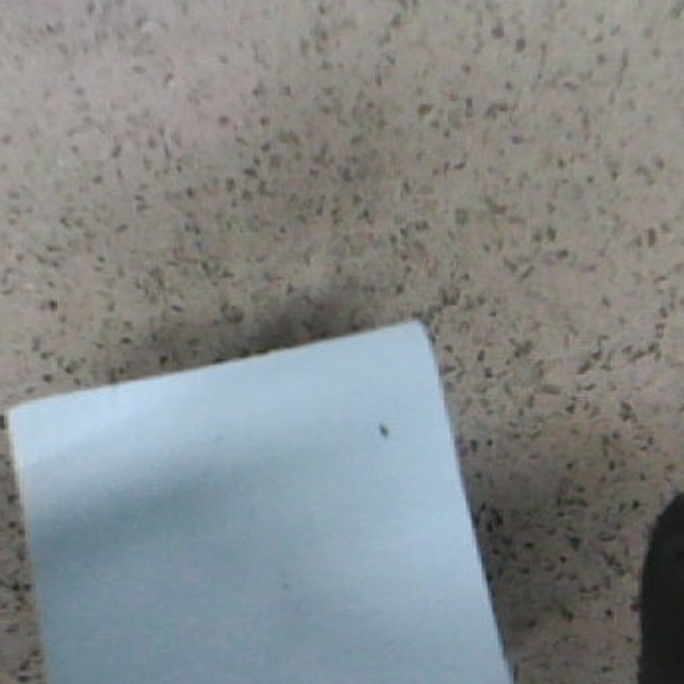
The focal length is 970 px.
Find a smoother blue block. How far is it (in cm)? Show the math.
Location: (270, 635)
Opposite edges: (45, 632), (473, 539)
Span in the image = √((473 − 45)² + (632 − 539)²) = 438 px
Physical span ≈ 5.7 cm
Distance from the camera = focal length × physical span ÷ span in the image = 970 × 5.7 ÷ 438 = 12.6 cm
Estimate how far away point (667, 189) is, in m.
0.198
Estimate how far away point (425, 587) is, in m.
0.127
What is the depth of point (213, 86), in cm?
20.2
